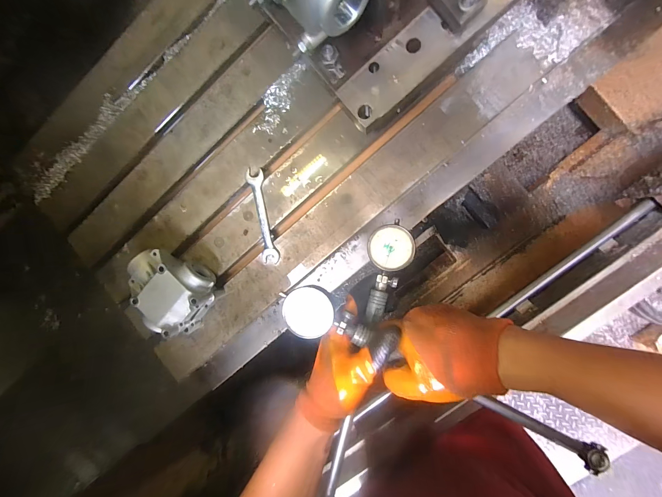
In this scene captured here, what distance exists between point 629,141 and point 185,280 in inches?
51.69

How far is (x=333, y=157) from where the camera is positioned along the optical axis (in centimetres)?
52.1

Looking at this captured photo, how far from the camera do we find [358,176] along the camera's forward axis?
1.690 feet

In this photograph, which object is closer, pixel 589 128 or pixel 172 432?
pixel 589 128

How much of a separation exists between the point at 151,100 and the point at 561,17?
730 mm

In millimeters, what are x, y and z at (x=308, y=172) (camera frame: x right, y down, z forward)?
(-42, -139, 528)

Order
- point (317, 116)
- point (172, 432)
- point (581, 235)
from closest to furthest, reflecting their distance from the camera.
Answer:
point (317, 116), point (581, 235), point (172, 432)

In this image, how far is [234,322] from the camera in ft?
1.87

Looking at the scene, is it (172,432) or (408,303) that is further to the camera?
(172,432)

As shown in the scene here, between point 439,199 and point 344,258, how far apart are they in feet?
0.75

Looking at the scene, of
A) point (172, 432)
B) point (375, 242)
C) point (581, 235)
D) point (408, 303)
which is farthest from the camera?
point (172, 432)

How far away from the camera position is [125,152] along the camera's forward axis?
56.4 centimetres

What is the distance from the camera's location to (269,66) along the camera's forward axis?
1.711ft

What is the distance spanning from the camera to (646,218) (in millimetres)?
597

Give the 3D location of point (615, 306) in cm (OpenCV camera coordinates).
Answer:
(53.3, 10.9, 53.7)

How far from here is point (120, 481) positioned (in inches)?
40.74

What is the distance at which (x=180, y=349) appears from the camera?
0.60 metres

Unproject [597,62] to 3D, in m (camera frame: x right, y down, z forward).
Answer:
(0.494, -0.344, 0.530)

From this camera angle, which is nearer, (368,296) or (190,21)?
(368,296)

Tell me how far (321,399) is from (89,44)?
1498mm

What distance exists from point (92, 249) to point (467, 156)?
0.78 meters

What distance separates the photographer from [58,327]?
27.43 inches

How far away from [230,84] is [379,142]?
29.9 cm
